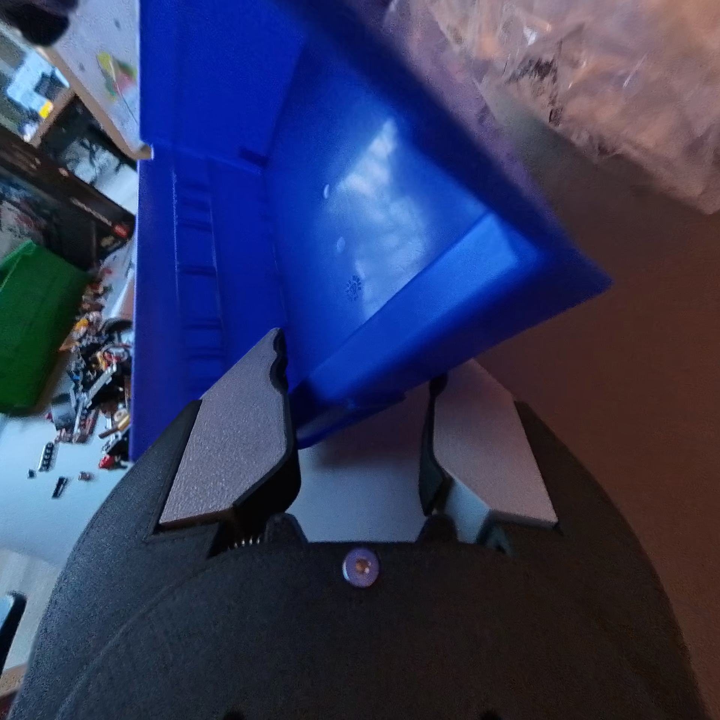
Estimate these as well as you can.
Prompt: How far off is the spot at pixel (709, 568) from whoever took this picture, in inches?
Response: 4.2 in

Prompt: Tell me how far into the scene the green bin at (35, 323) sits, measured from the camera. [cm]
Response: 51.7 cm

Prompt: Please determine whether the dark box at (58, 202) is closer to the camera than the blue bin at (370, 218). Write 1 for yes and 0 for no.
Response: 0

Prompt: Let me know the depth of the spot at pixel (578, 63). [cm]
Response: 14.3 cm

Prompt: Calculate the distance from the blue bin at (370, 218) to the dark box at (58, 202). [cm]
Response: 65.8 cm

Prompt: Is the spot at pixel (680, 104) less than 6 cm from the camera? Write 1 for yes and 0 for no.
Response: 0

